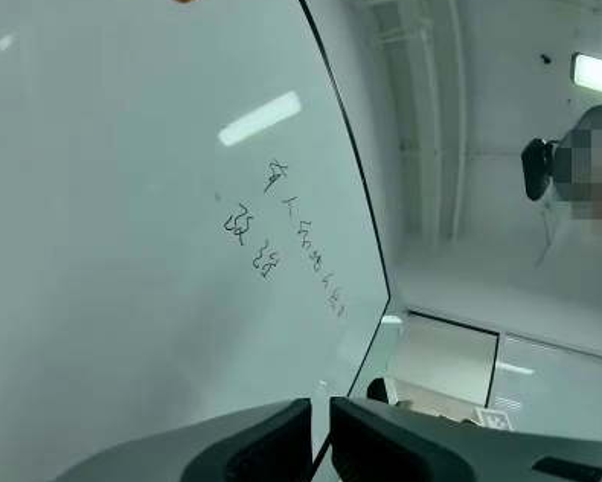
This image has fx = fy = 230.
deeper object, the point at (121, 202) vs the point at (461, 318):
The point at (461, 318).
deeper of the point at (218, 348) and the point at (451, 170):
The point at (451, 170).
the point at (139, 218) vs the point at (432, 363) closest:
The point at (139, 218).
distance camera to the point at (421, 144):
191 centimeters.
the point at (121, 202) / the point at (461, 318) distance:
255 centimeters.
